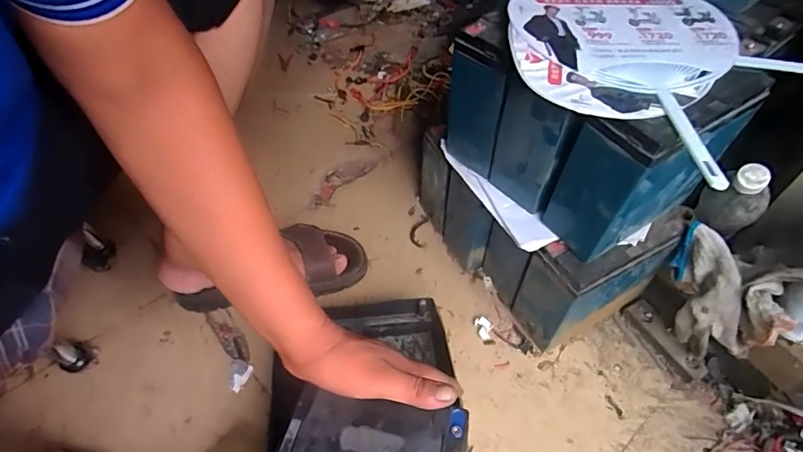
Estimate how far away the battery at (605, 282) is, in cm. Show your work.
Edges: (514, 322), (688, 214)
Physical size ≈ 27.5 cm
Apparent size = √((688 − 514)² + (322 − 214)²) = 205 px
Focal length ≈ 460 px
Distance = focal length × physical size / apparent size = 460 × 27.5 / 205 = 61.7 cm
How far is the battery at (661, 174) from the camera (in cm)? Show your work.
Edges: (544, 223), (764, 77)
Physical size ≈ 28.6 cm
Apparent size = √((764 − 544)² + (223 − 77)²) = 264 px
Distance = focal length × physical size / apparent size = 460 × 28.6 / 264 = 49.8 cm
